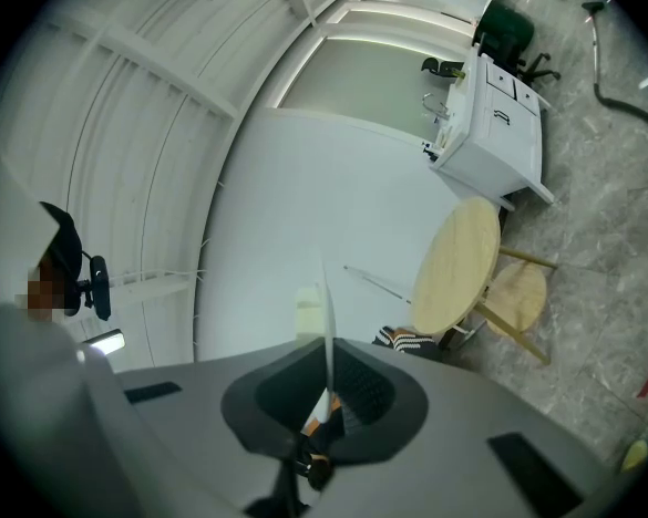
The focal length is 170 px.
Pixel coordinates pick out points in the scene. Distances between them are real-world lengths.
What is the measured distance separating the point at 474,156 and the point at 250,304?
1.97 metres

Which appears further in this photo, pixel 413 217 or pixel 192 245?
pixel 192 245

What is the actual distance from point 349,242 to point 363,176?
50.2cm

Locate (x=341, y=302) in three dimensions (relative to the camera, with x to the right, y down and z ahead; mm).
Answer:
(133, 334, 1247)

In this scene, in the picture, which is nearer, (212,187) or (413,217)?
(413,217)

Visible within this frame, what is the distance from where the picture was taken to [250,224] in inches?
54.28

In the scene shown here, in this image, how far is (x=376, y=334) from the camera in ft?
3.96

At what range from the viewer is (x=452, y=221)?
563 millimetres

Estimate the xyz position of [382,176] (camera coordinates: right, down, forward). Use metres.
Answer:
(0.417, -0.599, 1.093)

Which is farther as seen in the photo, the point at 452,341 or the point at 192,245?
the point at 192,245

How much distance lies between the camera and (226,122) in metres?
1.19

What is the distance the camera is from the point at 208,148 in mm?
1245

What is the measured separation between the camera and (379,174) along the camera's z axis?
109.7 centimetres

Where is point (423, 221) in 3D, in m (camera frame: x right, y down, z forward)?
(0.702, -0.265, 1.054)

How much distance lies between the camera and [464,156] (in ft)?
2.24

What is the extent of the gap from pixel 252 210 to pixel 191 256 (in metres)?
0.73

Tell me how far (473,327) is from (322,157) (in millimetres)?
1659

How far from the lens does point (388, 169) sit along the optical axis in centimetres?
107.7

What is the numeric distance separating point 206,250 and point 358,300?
1.53 m

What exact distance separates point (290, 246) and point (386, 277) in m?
0.76

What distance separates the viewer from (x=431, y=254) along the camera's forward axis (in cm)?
69.9
